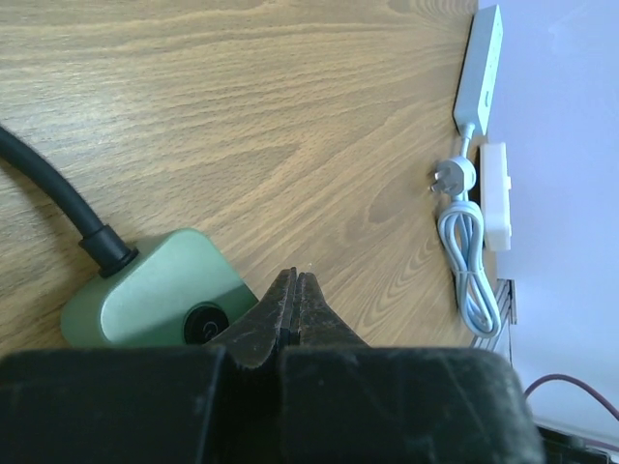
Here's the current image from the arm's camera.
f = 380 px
gripper aperture needed for the plug at (456, 176) (cm)? Number only.
=> 3.7
